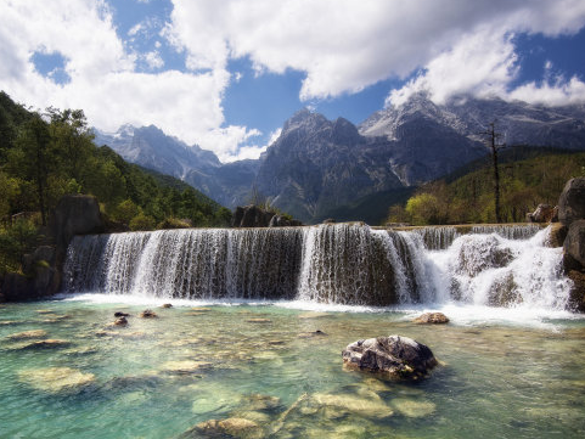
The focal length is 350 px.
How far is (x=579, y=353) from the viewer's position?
26.7 ft

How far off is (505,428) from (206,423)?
13.3 ft

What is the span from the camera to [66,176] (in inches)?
1499

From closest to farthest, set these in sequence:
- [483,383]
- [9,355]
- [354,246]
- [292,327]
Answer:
[483,383], [9,355], [292,327], [354,246]

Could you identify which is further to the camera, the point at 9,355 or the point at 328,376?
the point at 9,355

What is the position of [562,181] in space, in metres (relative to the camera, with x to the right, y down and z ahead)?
(27.72, -3.85, 36.44)

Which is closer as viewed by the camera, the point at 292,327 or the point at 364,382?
the point at 364,382

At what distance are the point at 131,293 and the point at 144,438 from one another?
19.4 m

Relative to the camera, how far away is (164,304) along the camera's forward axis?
16.9m

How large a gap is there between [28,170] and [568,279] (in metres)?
39.6

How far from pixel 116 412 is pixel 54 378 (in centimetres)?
238

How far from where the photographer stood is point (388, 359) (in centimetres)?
679

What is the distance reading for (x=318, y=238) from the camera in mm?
19110

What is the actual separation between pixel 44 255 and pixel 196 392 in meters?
21.7

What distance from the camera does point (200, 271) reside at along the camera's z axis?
69.3 ft

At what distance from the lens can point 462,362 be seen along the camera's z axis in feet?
24.6

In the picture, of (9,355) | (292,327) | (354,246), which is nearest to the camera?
(9,355)

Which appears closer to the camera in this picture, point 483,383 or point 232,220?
point 483,383

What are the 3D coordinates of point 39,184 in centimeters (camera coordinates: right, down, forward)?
(-2122, -294, 2965)

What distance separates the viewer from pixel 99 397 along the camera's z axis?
6.04 m

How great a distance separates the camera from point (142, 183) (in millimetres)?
74015

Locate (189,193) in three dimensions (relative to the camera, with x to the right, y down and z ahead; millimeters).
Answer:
(-17603, -4304, 60192)

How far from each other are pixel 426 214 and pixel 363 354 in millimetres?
35671
